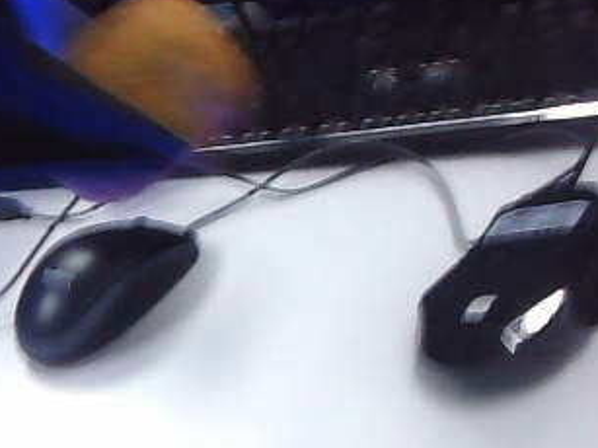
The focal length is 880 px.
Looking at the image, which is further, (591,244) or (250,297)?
(250,297)

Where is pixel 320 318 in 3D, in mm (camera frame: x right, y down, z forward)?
(10, 45, 423)

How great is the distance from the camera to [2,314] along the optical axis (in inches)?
18.22

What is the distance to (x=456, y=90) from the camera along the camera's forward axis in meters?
0.522

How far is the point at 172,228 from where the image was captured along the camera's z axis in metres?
0.466

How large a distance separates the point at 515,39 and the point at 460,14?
0.160 feet

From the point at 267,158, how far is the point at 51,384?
19.5 cm

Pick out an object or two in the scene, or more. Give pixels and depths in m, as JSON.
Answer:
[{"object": "held kiwi", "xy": [168, 59], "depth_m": 0.274}]

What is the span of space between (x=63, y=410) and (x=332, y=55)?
0.963 feet

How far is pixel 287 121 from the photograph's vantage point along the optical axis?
1.750 ft

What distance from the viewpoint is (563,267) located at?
352mm

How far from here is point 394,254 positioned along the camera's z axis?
1.492 feet

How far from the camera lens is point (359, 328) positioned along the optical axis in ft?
1.351

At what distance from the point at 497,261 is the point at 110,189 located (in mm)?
180

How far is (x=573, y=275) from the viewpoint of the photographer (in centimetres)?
35.0

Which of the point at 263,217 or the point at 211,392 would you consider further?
the point at 263,217

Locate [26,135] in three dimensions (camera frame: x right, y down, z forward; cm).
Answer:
(-7.7, -2.5, 24.5)

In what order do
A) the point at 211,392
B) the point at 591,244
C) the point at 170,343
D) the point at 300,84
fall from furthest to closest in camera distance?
the point at 300,84
the point at 170,343
the point at 211,392
the point at 591,244
